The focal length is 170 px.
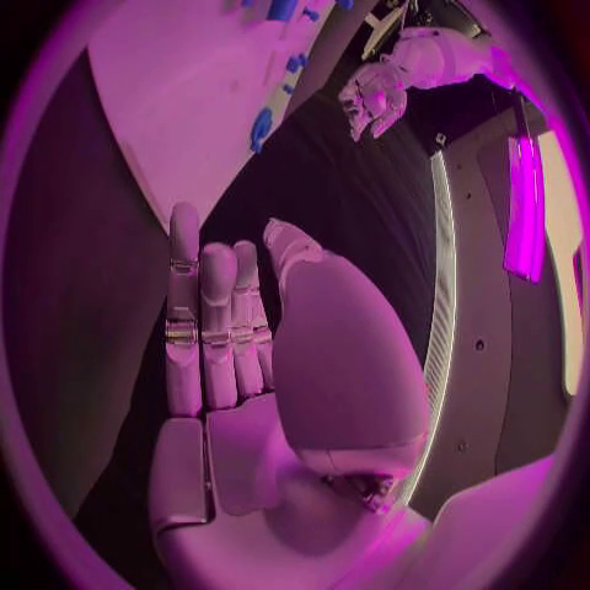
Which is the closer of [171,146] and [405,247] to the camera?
[171,146]

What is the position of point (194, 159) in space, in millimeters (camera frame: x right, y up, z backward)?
(-114, 128, -153)

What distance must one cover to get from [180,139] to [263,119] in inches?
7.68

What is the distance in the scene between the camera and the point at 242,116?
0.187 m

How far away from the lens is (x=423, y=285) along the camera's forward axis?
4.422ft

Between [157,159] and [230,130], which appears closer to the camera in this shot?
[157,159]

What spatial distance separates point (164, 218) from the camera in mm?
154

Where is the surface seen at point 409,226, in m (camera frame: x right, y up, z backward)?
(1.102, 0.490, -1.243)

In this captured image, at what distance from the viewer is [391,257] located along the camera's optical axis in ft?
3.567

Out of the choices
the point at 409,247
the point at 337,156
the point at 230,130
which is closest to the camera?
the point at 230,130

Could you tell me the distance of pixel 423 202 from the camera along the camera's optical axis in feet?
4.746

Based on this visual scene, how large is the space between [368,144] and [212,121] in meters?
1.366

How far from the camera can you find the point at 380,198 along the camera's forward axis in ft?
3.429

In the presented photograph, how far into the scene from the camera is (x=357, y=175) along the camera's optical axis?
3.083 feet

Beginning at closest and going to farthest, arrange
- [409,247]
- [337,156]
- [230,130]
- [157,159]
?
[157,159] → [230,130] → [337,156] → [409,247]

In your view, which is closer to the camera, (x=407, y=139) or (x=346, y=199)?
(x=346, y=199)

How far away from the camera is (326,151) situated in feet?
2.730

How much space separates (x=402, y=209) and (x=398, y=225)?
17.7 cm

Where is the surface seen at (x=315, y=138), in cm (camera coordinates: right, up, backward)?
(14.7, 72.6, -80.0)

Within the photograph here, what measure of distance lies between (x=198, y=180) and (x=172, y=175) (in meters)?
0.061

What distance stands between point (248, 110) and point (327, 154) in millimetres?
830

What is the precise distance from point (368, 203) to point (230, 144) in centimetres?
102.9

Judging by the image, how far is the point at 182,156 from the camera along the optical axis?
131mm
